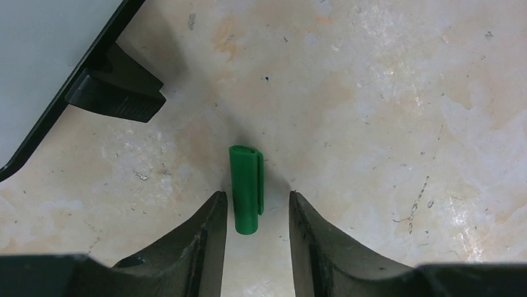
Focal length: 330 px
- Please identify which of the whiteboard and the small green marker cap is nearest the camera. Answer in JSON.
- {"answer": "whiteboard"}
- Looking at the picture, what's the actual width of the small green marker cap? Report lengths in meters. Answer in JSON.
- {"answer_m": 0.014}
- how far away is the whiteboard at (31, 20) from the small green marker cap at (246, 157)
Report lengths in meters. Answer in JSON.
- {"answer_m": 0.084}
